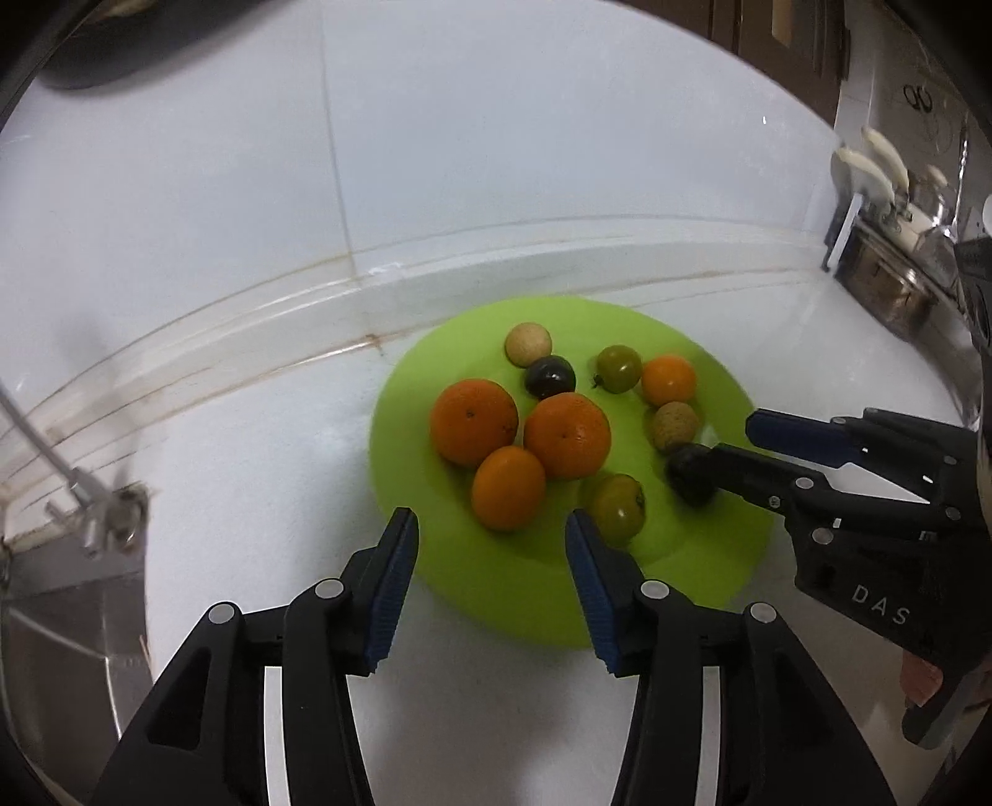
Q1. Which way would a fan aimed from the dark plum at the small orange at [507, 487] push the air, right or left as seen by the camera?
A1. left

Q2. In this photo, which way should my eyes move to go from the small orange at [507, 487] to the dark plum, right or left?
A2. right

